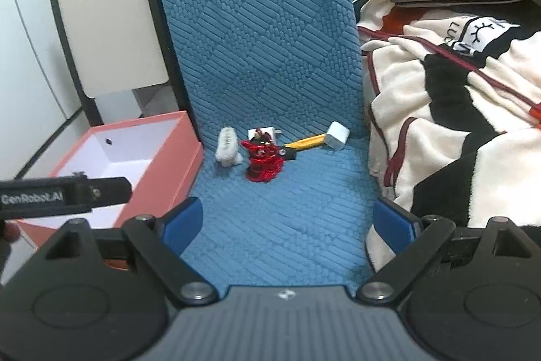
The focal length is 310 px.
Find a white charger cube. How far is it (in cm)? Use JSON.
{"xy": [336, 134], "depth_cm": 59.6}
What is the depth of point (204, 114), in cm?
63.0
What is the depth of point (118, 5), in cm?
55.0
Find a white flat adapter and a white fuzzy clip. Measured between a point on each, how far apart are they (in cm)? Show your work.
White flat adapter: pixel (270, 132), depth ≈ 61.4 cm
White fuzzy clip: pixel (226, 147), depth ≈ 62.8 cm
Gap across the image ≈ 9.8 cm
Depth gap = 62.8 − 61.4 = 1.4 cm
Straight-line distance = √(gap across the image² + depth gap²) = √(9.8² + 1.4²) = 9.9 cm
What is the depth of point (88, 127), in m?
0.881
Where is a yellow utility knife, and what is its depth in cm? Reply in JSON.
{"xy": [304, 143], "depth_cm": 62.6}
